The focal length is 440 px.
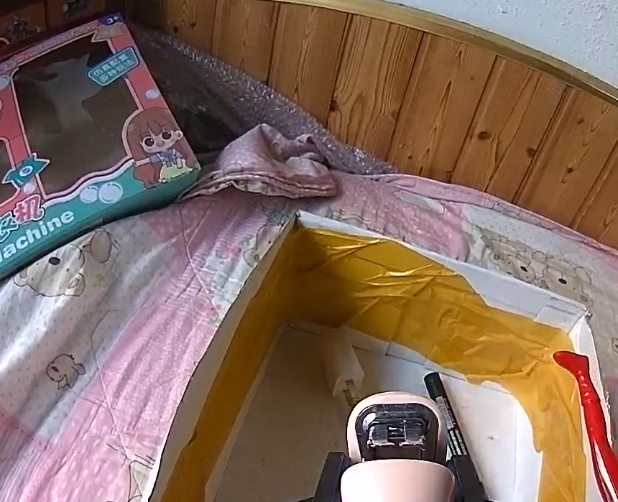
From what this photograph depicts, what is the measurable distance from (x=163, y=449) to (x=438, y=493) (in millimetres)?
135

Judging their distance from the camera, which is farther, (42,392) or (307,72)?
(307,72)

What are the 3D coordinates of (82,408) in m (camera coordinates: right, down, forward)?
(-0.187, 0.111, 0.304)

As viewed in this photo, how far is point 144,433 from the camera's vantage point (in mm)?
296

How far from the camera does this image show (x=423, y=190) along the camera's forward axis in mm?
578

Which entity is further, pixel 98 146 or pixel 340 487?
pixel 98 146

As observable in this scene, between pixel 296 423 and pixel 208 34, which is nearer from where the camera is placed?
pixel 296 423

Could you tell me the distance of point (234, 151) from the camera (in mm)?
499

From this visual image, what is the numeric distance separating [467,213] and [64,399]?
50.3 centimetres

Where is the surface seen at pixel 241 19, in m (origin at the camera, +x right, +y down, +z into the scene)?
(-0.103, -0.316, 0.538)

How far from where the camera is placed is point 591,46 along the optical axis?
41.4cm

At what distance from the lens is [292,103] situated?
0.581 metres

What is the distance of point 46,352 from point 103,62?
13.26 inches

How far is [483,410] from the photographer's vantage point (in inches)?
13.12

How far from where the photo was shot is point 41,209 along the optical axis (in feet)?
1.215

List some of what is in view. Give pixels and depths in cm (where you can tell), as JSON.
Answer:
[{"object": "black marker", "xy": [448, 411]}, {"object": "white cardboard box", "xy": [226, 354], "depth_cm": 24.6}, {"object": "white plug", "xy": [344, 372], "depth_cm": 32.0}, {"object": "wood-panelled wall", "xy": [542, 117], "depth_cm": 48.7}, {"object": "crumpled cloth", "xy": [276, 160]}]

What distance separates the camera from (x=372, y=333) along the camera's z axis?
0.355m

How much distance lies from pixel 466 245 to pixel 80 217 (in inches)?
16.60
